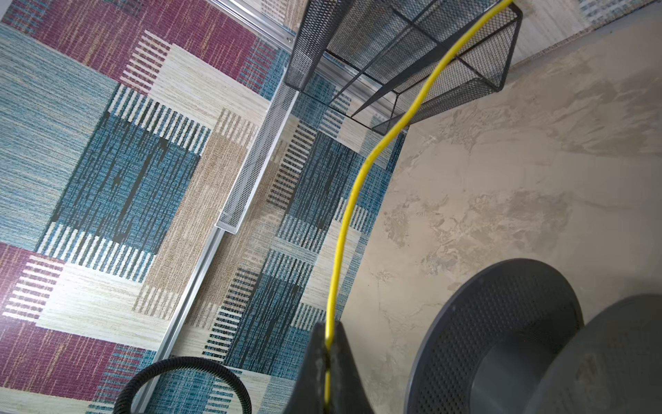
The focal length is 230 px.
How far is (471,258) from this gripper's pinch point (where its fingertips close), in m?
0.364

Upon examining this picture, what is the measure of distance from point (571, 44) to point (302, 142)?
560 millimetres

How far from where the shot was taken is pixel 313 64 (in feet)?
1.515

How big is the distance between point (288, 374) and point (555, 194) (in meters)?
0.753

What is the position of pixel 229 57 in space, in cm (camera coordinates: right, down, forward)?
(-26.0, -36.5, 61.8)

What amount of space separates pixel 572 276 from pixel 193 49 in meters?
0.824

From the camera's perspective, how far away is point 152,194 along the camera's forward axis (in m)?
0.572

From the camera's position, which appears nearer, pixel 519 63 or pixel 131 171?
pixel 519 63

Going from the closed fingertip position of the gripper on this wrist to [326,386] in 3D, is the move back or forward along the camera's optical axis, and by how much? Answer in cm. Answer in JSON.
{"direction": "back", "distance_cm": 2.5}

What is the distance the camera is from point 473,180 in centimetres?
42.6

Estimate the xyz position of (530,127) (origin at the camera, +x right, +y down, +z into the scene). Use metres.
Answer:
(0.321, -0.114, 0.367)

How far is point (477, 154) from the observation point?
44.1cm

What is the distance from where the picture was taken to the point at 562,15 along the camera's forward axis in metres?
0.356

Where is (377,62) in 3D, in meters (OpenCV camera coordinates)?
(0.125, -0.334, 0.587)

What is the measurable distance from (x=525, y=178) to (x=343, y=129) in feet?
1.590

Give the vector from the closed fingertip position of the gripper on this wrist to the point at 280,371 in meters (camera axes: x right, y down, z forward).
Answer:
(-0.138, 0.413, 0.596)

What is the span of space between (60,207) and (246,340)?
1.732 ft

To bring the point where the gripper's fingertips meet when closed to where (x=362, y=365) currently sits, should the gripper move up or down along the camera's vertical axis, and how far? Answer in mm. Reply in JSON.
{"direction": "down", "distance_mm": 277}

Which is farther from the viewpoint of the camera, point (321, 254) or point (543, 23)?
point (321, 254)

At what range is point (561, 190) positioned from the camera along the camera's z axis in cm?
29.7

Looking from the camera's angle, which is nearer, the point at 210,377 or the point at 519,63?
the point at 519,63

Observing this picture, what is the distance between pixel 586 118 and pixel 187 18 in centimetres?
81.5

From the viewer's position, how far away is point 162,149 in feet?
1.891

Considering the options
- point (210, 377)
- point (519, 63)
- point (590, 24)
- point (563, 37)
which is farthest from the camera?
point (210, 377)

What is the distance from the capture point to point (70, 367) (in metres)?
0.533

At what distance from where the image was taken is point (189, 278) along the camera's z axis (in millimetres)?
605

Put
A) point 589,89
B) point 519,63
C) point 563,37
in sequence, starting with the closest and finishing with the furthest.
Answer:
1. point 589,89
2. point 563,37
3. point 519,63
